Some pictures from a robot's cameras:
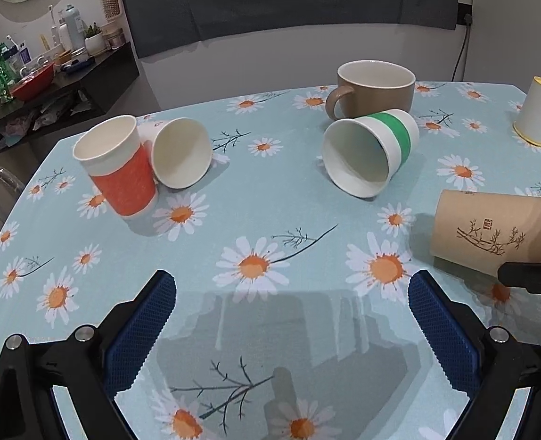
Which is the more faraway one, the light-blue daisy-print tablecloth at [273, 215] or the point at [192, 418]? The light-blue daisy-print tablecloth at [273, 215]
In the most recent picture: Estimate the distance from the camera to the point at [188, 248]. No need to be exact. Around 252 millimetres
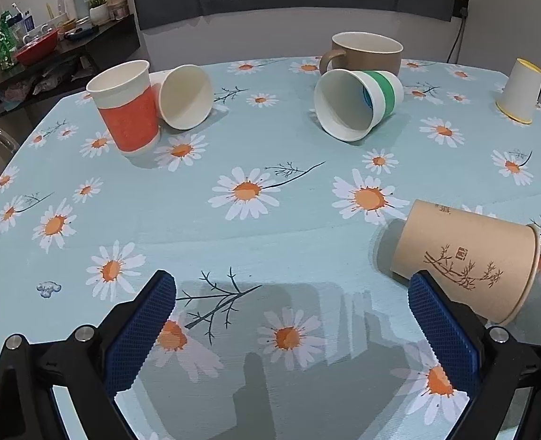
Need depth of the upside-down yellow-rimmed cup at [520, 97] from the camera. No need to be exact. Around 291 millimetres
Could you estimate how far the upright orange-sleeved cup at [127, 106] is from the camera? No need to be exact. Around 243 millimetres
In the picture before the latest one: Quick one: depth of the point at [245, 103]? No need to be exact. Around 427 millimetres
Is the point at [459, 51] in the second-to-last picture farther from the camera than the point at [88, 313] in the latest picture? Yep
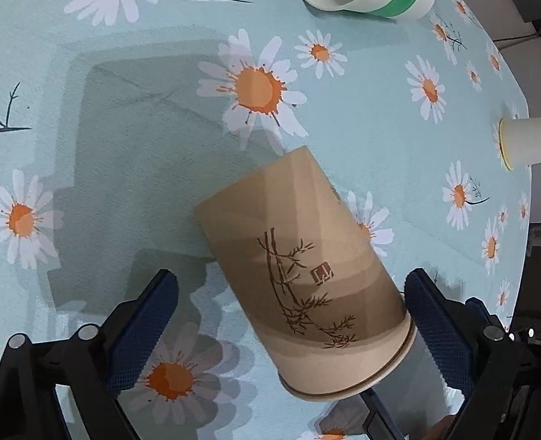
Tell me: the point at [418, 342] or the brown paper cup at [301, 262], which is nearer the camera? The brown paper cup at [301, 262]
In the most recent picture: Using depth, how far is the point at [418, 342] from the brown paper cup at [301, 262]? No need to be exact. Around 173 millimetres
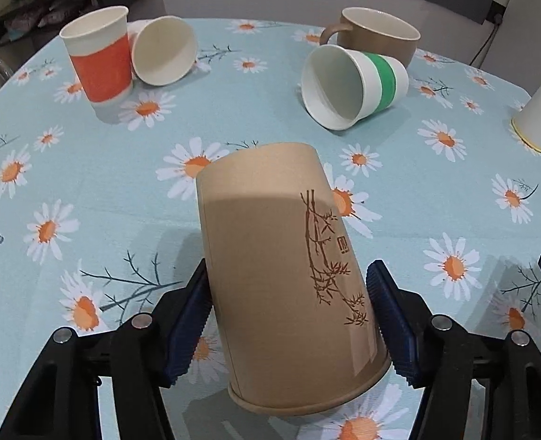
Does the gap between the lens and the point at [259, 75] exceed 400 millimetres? Nope
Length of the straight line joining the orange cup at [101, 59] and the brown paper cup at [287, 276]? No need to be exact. Around 252 millimetres
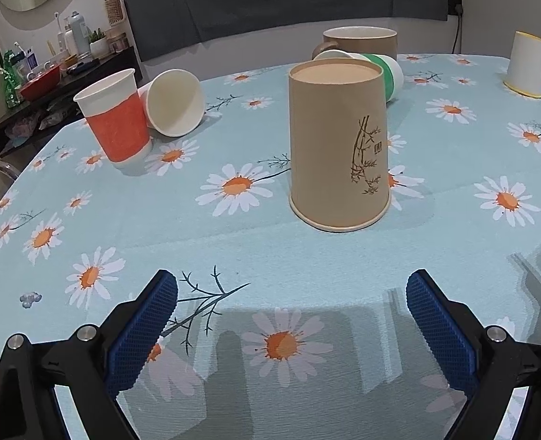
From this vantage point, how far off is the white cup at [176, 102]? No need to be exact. Around 293 millimetres
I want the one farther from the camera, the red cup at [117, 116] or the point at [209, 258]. The red cup at [117, 116]
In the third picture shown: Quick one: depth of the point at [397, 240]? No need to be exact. Around 186 millimetres
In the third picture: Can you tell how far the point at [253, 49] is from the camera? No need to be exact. Around 137 millimetres
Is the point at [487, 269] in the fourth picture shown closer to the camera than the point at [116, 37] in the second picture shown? Yep
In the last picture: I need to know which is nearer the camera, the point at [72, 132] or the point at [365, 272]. The point at [365, 272]
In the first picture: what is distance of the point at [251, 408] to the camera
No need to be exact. Around 158 millimetres
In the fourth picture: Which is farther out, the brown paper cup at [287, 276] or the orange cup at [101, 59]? The orange cup
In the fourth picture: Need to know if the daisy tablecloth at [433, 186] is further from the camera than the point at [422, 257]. Yep
